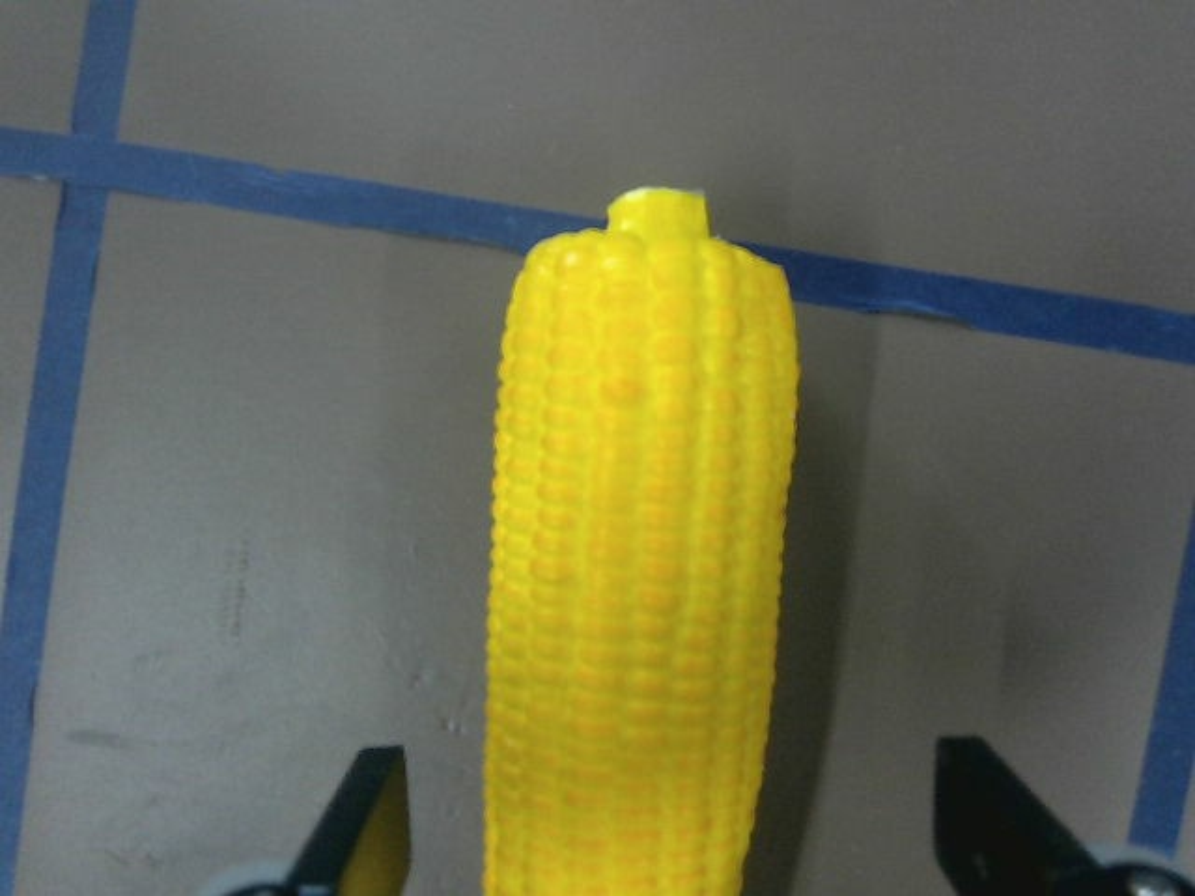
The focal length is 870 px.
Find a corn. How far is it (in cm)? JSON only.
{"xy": [645, 437], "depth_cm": 12.5}
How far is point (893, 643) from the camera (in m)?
0.173
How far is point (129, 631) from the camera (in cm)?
17.9
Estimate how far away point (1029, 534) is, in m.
0.171
